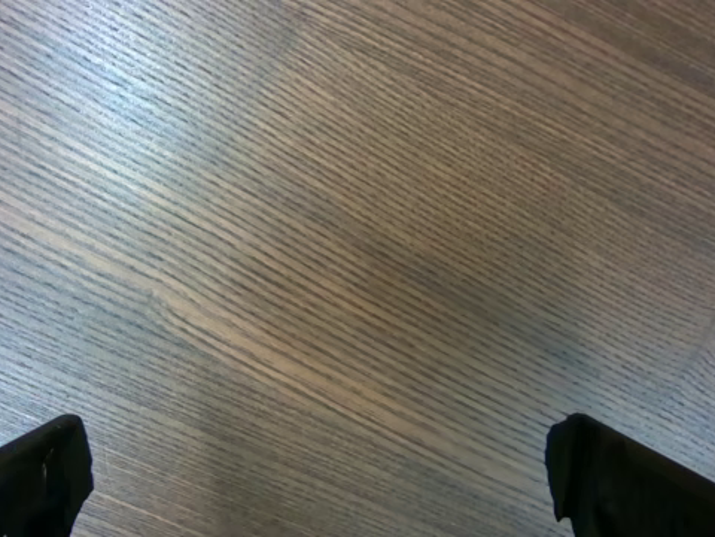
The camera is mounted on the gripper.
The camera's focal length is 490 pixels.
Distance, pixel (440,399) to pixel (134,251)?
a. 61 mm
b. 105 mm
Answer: b
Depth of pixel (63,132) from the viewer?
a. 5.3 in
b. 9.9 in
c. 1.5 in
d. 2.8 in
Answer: a
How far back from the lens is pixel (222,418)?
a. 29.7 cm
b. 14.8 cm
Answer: b
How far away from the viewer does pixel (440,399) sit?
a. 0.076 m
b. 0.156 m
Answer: b
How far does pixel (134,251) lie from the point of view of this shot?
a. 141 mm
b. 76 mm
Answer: a
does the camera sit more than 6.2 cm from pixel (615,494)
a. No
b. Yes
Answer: b
